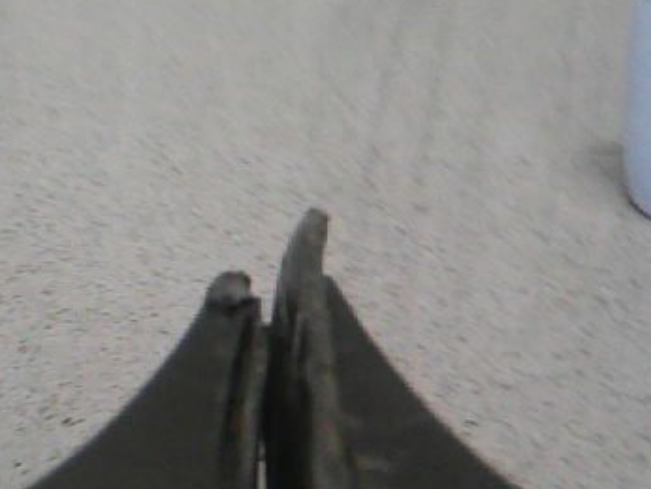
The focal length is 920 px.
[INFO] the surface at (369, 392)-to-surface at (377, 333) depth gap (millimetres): 275
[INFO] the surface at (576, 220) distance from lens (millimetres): 439
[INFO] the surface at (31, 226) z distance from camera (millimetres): 428
